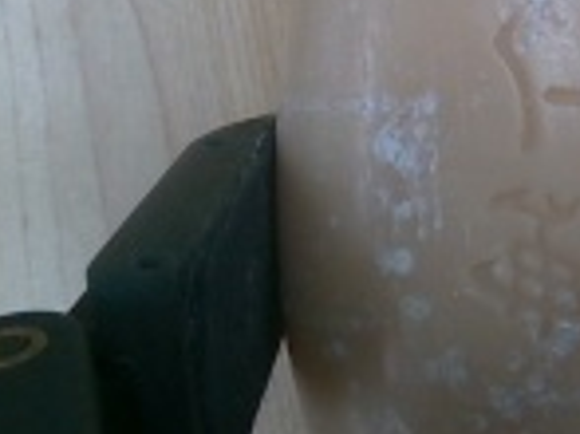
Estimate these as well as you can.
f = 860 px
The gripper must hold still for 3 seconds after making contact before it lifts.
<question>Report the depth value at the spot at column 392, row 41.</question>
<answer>7.7 cm</answer>
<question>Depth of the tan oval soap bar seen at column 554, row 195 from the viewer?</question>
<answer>7.1 cm</answer>
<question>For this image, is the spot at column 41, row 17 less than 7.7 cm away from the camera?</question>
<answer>no</answer>
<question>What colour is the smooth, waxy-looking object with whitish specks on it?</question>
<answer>Tan</answer>
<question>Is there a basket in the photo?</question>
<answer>No</answer>
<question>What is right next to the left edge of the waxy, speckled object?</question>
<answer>A dark gripper finger</answer>
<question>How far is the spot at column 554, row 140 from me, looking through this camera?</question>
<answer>7.1 cm</answer>
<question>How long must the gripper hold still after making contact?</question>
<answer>It must hold still for 3 seconds.</answer>
